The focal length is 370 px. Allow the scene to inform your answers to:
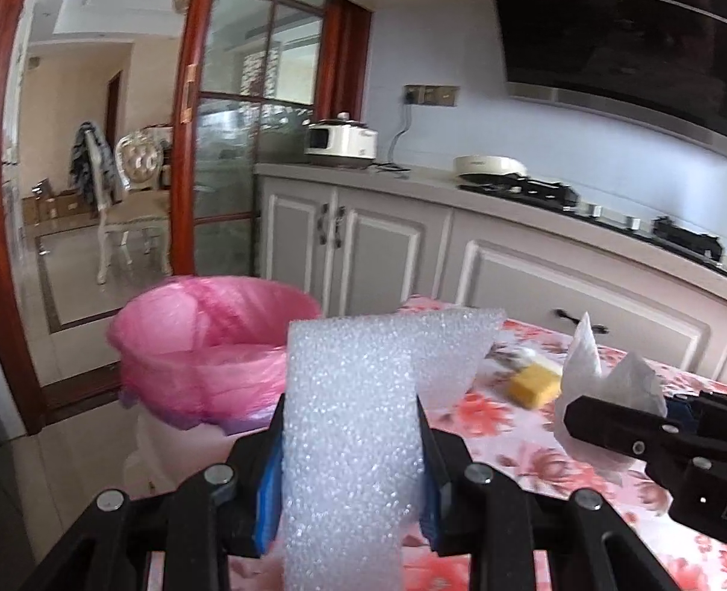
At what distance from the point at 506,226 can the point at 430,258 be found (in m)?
0.218

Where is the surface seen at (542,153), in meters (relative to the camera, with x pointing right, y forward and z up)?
(0.641, 1.154, 0.511)

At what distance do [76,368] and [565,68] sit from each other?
6.989 feet

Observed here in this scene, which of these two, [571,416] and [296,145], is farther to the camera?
[296,145]

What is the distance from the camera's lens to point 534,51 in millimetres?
909

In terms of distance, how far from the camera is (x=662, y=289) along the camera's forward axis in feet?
1.858

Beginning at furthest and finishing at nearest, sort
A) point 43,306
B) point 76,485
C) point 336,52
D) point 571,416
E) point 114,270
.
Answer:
point 114,270, point 43,306, point 336,52, point 76,485, point 571,416

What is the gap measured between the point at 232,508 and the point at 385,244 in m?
0.958

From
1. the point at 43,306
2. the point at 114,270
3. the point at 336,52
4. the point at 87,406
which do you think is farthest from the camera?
the point at 114,270

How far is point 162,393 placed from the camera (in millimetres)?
285

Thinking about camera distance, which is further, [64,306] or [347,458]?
[64,306]

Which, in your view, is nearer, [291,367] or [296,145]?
[291,367]

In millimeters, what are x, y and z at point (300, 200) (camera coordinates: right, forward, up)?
(-202, 1174, 309)

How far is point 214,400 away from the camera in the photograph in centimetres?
29.2

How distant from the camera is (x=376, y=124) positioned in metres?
1.563

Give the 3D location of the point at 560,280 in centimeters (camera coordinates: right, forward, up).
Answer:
(42.4, 72.1, 3.6)

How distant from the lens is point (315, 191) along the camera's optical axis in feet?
3.689

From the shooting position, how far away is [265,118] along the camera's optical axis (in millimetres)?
1393

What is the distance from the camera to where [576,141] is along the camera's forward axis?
1059 millimetres

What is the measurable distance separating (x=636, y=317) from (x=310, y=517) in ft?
2.600

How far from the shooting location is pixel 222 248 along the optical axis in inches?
56.95

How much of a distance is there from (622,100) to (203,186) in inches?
59.02

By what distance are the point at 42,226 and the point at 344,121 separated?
4.430m
